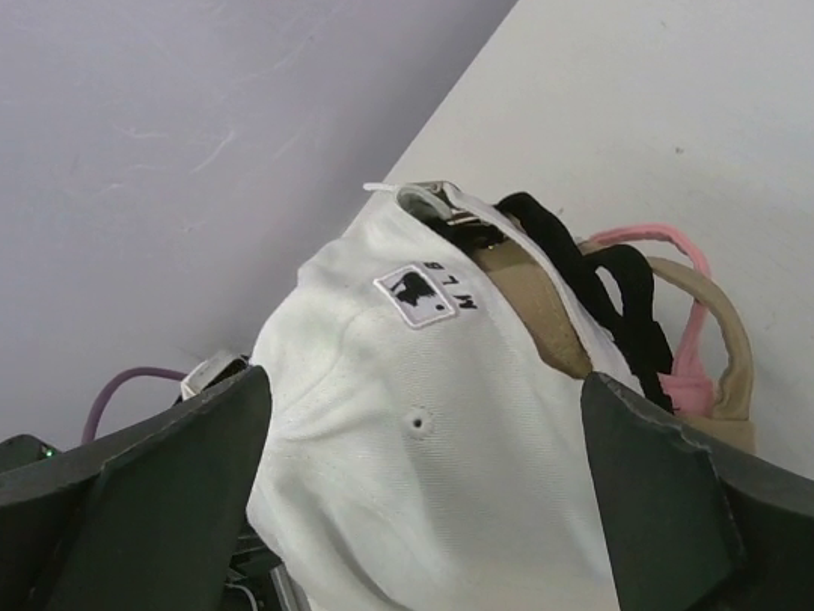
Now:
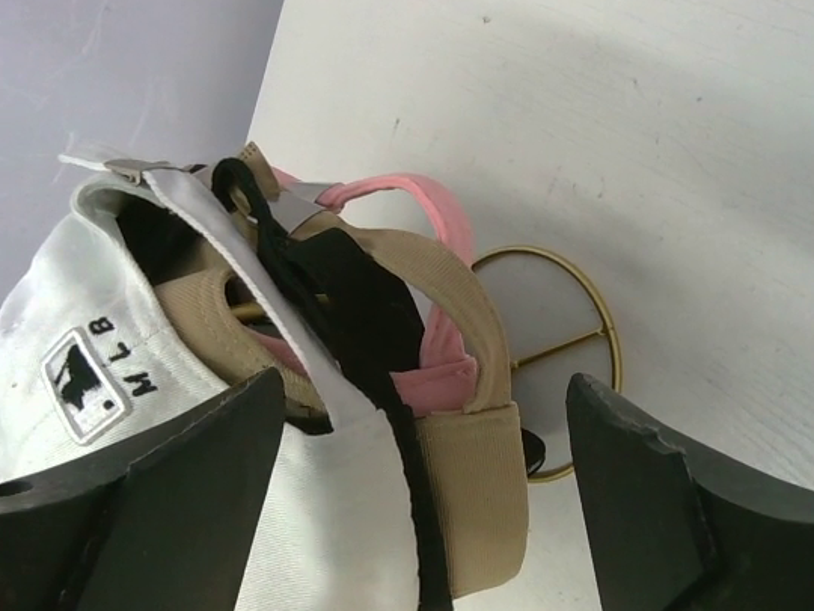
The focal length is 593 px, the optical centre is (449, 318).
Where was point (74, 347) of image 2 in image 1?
moved
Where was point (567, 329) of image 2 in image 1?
hidden
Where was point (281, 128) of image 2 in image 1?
hidden
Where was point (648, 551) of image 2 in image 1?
on the gripper
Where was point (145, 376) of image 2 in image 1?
moved
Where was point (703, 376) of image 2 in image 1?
out of view
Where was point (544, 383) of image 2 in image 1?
hidden
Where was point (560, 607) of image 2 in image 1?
out of view
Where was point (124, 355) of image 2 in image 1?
moved
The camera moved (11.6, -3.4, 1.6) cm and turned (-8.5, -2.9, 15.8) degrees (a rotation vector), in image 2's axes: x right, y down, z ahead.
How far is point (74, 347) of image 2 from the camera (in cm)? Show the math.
Match in image 1: it moved, so can't triangulate
Depth ≈ 16.2 cm
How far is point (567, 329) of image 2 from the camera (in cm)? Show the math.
Match in image 1: hidden, so can't triangulate
Depth ≈ 34.1 cm
